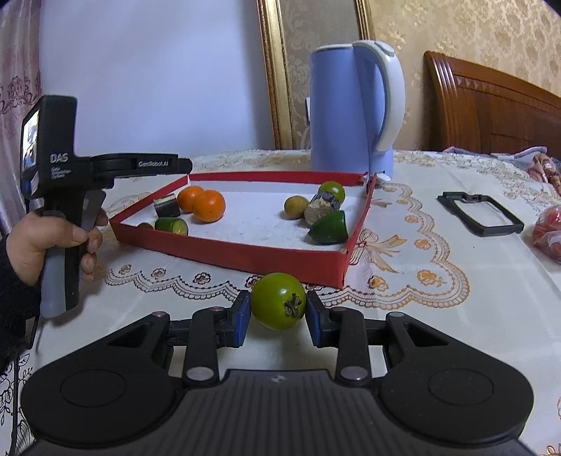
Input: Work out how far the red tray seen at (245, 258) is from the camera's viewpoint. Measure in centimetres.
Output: about 22.3 centimetres
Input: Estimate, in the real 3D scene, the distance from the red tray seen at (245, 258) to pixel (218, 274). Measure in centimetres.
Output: about 3.9 centimetres
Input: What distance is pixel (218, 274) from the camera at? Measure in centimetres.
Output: about 24.2 centimetres
